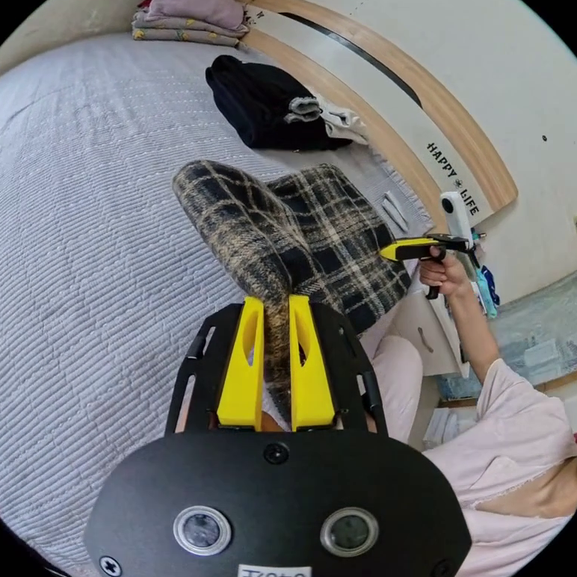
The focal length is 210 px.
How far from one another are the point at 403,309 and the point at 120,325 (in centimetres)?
100.9

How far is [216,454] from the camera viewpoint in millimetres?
43

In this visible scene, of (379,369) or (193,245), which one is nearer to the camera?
(193,245)

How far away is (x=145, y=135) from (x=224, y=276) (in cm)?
40.5

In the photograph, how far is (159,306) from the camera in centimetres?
26.6

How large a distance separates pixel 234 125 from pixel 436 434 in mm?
2723

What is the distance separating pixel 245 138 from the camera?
486 mm

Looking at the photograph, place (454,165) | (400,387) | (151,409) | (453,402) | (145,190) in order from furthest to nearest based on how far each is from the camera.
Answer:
1. (453,402)
2. (454,165)
3. (400,387)
4. (145,190)
5. (151,409)

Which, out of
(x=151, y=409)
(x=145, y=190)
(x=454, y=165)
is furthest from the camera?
(x=454, y=165)

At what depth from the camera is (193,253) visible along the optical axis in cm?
32.2

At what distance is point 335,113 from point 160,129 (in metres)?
0.642

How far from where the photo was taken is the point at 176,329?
26.7 cm

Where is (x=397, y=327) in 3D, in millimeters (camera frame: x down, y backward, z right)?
(196, -966, 545)

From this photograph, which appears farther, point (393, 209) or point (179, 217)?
point (393, 209)

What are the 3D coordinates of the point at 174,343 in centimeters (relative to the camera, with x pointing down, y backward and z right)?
(7.6, -25.9, -15.6)

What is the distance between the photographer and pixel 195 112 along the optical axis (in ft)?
1.465

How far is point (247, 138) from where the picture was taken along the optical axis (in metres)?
0.483

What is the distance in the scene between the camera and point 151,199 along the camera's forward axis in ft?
1.019

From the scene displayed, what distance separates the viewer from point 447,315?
31.12 inches

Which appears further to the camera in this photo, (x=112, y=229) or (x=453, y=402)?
(x=453, y=402)

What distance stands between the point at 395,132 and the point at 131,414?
131.9 cm

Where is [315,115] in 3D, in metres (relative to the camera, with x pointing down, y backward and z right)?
(-0.544, -0.529, 0.090)

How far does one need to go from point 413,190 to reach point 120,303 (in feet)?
3.941
